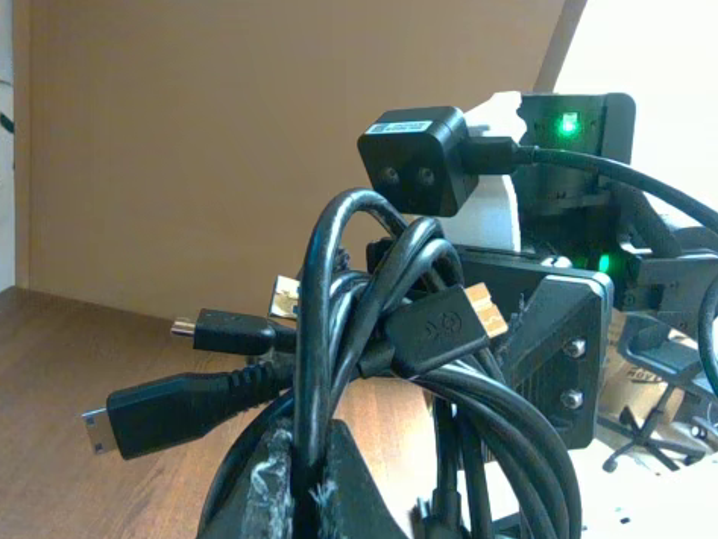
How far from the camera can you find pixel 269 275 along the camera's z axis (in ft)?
2.98

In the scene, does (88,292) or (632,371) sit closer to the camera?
(88,292)

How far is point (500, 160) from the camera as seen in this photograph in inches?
8.18

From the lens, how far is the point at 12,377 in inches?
26.10

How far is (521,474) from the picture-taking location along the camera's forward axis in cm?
14.0

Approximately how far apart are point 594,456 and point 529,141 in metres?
2.75

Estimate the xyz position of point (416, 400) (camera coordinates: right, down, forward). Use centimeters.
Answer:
(10.0, 23.3, 88.9)

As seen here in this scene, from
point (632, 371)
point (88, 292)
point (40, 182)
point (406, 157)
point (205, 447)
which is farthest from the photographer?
point (632, 371)

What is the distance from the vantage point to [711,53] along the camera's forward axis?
1382mm

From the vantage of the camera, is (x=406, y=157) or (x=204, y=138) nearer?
(x=406, y=157)

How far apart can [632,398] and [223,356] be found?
2.51 metres

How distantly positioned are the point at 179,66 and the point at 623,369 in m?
2.60

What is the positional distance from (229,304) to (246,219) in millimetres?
169

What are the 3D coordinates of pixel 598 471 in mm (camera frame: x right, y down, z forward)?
(1161, 984, 2484)

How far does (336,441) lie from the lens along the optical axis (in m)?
0.08

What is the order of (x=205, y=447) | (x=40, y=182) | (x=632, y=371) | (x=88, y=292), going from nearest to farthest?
(x=205, y=447), (x=40, y=182), (x=88, y=292), (x=632, y=371)

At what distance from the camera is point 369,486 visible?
69mm

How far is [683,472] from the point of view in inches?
16.36

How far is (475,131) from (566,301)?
80 millimetres

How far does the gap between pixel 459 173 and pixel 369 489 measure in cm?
16.6

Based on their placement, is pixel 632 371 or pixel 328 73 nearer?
pixel 328 73

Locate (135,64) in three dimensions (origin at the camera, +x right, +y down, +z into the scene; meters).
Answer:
(-0.374, -0.343, 0.794)

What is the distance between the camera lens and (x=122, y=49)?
788mm
